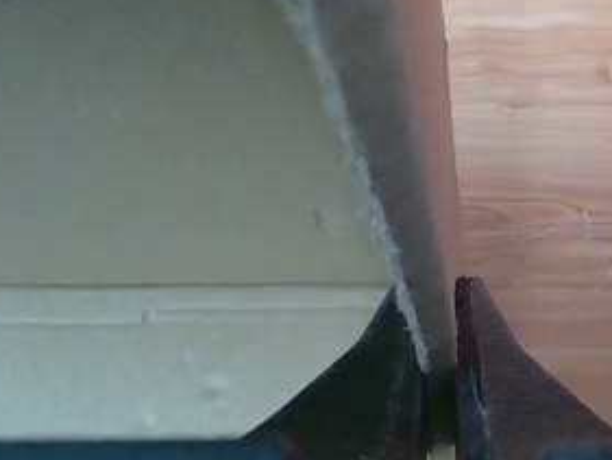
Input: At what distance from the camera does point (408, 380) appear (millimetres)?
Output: 98
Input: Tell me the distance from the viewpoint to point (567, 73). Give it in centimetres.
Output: 35.7
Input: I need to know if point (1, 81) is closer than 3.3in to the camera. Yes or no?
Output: No
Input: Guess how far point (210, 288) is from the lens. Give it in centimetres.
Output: 23.0
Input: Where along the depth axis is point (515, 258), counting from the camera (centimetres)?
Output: 33.7
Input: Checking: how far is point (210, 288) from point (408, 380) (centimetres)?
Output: 13.7
